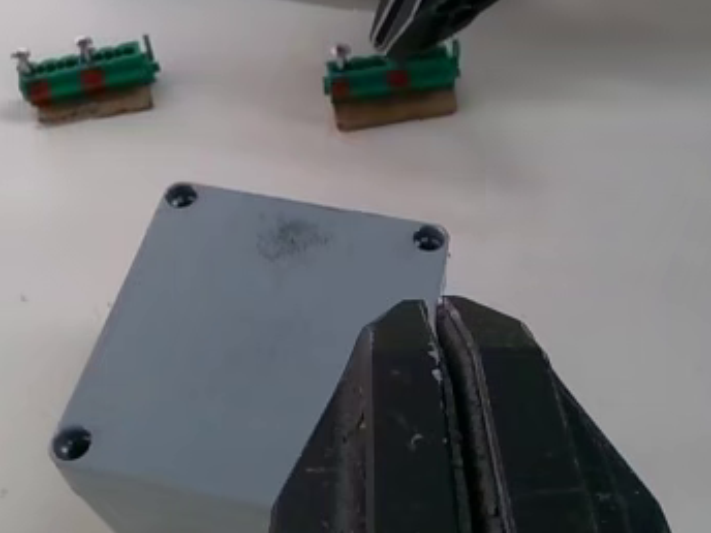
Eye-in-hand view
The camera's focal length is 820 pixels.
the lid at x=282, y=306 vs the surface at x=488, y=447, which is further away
The lid at x=282, y=306.
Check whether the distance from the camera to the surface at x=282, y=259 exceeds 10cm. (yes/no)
Yes.
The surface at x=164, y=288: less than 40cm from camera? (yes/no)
Yes.
